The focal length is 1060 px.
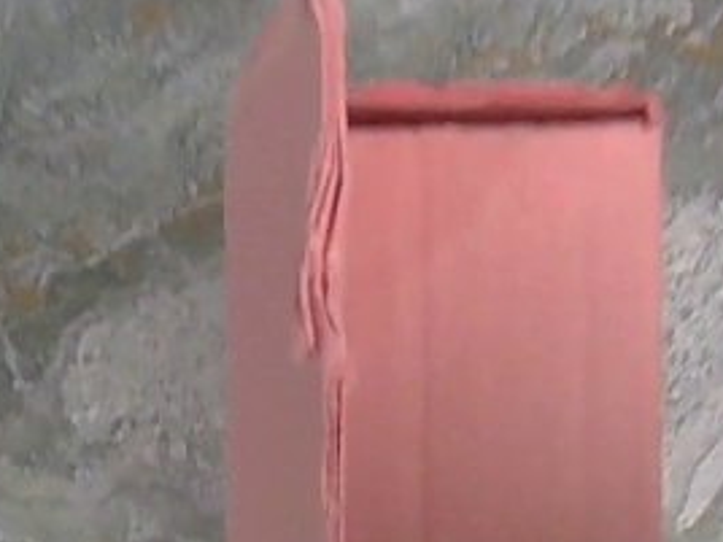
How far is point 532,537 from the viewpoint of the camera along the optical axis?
0.347 feet

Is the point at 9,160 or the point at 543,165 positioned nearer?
the point at 543,165

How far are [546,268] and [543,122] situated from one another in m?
0.015

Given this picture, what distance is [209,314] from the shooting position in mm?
212

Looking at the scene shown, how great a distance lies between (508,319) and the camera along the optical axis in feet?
0.354

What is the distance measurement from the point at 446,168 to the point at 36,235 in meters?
0.130

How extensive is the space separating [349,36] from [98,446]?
0.096 meters

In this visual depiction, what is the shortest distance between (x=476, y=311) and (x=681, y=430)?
11.2cm

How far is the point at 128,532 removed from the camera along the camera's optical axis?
21.1 cm

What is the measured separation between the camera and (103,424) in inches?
8.36

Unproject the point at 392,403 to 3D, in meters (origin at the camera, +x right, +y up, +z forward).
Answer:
(0.003, -0.013, 0.107)

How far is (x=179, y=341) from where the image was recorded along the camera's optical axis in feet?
0.697

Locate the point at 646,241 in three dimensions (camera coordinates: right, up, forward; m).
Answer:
(0.029, 0.003, 0.109)

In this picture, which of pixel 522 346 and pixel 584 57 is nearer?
pixel 522 346

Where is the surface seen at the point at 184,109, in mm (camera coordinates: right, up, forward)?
(-36, 32, 215)

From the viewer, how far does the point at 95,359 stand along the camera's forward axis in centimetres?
21.3

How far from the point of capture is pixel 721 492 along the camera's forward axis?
203mm

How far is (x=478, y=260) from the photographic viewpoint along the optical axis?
0.109 meters

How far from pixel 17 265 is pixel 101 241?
0.018m

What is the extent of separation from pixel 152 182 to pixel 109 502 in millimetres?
66
